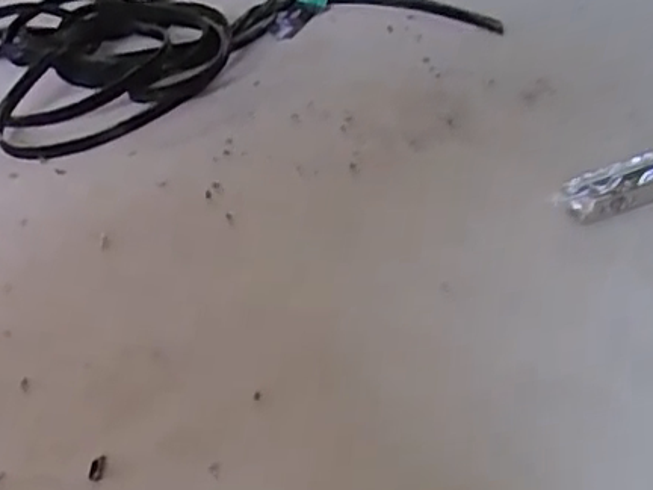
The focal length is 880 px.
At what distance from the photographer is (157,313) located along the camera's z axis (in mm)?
764

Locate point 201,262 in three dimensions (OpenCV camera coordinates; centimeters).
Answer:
(-11.7, 1.6, 83.0)

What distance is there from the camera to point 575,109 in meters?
1.00

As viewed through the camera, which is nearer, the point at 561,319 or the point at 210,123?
the point at 561,319

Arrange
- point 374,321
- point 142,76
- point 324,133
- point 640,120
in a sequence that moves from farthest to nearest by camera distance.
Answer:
point 142,76
point 324,133
point 640,120
point 374,321

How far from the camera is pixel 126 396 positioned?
2.248 feet

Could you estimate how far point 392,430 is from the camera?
63.3cm

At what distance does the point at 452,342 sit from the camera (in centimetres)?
68.9

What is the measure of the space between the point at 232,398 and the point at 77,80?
729mm

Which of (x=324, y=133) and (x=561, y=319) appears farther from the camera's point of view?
(x=324, y=133)

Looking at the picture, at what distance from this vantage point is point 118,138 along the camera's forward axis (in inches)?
42.49

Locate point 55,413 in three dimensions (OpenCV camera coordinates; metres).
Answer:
(-0.212, 0.132, 0.691)

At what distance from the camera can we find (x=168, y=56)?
4.094ft

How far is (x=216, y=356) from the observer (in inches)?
27.91

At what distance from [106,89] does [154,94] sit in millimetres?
78

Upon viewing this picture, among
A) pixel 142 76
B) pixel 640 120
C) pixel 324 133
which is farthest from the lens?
pixel 142 76

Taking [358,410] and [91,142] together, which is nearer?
[358,410]

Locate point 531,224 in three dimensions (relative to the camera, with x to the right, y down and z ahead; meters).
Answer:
(0.194, -0.019, 0.831)

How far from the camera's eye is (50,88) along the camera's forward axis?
127.8 cm

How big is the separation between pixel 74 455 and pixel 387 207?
0.41 m

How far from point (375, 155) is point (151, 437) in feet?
1.57

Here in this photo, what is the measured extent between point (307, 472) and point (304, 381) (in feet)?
0.31

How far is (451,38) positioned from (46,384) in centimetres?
76.7
